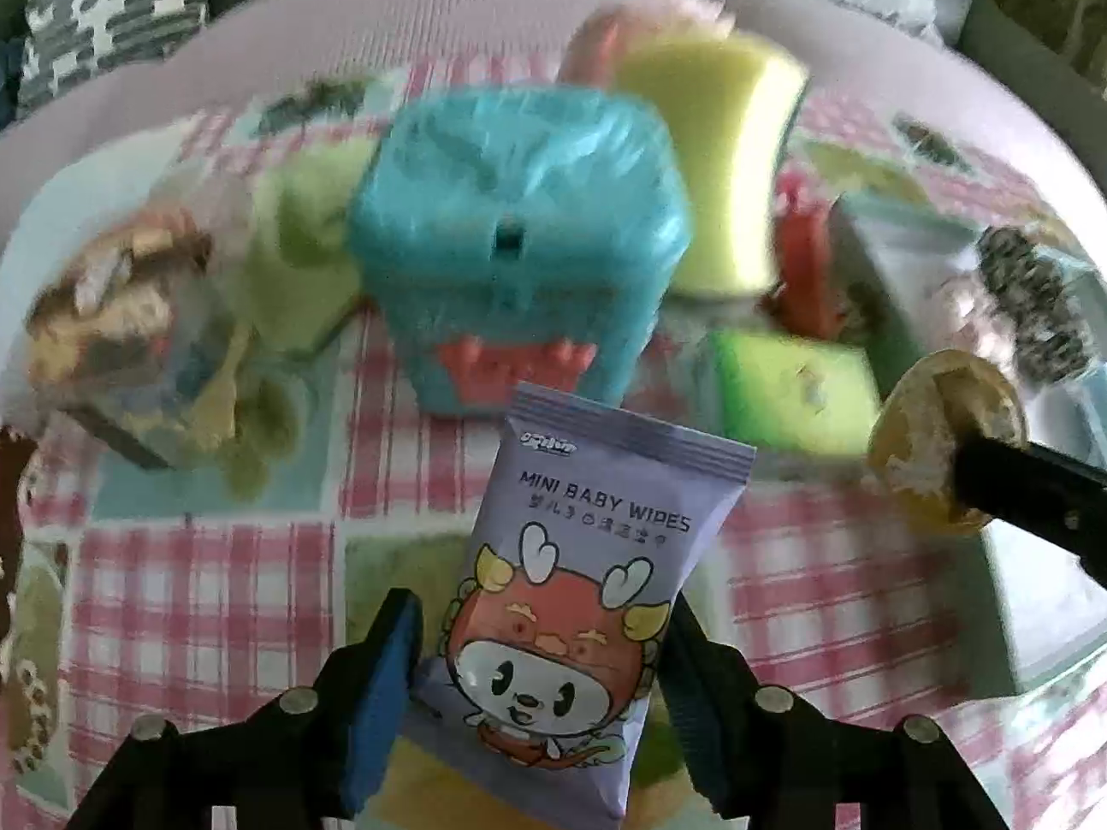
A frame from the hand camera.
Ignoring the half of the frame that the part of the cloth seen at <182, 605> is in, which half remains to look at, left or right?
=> right
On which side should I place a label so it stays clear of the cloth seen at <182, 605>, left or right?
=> right
